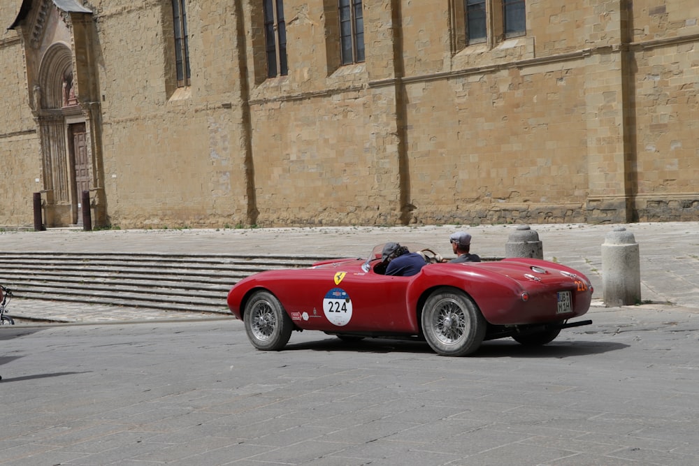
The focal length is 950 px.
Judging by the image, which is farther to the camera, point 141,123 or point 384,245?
point 141,123

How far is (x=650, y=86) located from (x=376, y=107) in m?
8.06

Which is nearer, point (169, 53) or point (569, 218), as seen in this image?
point (569, 218)

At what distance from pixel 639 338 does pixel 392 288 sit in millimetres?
2336

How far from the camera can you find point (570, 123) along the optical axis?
22406mm

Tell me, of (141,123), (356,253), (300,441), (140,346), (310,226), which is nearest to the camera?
(300,441)

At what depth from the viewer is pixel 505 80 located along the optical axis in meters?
23.5

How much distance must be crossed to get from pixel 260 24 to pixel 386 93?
252 inches

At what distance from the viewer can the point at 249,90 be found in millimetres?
30672

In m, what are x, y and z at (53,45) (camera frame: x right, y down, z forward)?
(-11.81, -7.50, 37.72)

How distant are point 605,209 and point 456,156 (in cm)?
473

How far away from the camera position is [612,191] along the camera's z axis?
2153 cm

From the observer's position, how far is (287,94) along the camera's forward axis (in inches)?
1150

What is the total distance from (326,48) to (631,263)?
59.6 ft

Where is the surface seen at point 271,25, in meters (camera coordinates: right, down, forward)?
(-2.49, -6.63, 30.22)

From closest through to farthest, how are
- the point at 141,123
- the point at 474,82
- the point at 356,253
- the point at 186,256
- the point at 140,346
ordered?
the point at 140,346 < the point at 356,253 < the point at 186,256 < the point at 474,82 < the point at 141,123

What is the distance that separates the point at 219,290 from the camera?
1789 cm

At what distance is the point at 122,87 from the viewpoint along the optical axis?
35375 mm

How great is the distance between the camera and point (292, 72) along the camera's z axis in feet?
95.3

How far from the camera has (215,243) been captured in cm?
2364

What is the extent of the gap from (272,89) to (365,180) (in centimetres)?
491

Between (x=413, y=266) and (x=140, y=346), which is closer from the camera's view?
(x=413, y=266)

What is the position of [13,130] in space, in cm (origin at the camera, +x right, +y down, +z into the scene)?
(-1460, -447, 4109)
